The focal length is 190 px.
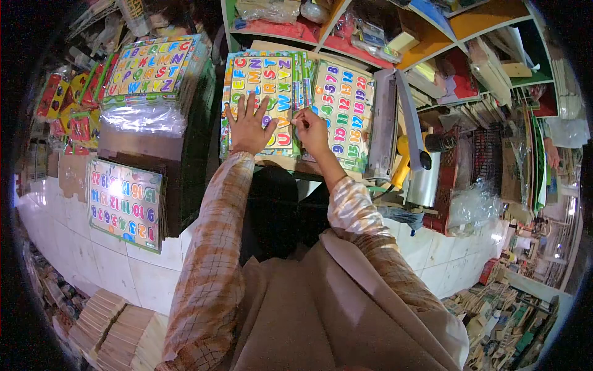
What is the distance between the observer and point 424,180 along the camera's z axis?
2.465 feet

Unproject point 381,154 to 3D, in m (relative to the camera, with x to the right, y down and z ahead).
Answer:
(0.224, -0.096, 0.524)

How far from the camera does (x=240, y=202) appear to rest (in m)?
0.32

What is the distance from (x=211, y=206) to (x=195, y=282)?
128 mm

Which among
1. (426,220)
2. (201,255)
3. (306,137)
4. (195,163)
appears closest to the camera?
(201,255)

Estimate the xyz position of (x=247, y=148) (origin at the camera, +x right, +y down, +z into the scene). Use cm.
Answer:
(-13.0, -8.7, 40.3)

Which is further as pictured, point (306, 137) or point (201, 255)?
point (306, 137)

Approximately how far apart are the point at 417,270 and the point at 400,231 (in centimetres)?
43.1

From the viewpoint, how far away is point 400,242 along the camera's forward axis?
107.9 centimetres

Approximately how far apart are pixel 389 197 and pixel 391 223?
242 millimetres

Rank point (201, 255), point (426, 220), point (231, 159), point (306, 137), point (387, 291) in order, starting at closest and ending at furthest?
point (387, 291), point (201, 255), point (231, 159), point (306, 137), point (426, 220)

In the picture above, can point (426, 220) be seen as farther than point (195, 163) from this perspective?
Yes

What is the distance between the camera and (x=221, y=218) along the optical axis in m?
0.26

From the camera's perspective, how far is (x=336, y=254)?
290 mm

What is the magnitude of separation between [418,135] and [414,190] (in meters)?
0.45

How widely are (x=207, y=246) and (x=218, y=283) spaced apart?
0.182 ft

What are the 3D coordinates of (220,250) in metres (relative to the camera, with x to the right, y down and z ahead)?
(-0.114, 0.086, 0.228)

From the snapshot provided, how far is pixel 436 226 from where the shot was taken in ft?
2.73

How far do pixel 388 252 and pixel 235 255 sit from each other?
0.809 feet

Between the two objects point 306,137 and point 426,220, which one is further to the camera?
point 426,220

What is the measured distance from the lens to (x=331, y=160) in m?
0.41

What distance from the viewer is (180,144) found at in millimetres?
436

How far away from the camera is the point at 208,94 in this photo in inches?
22.53
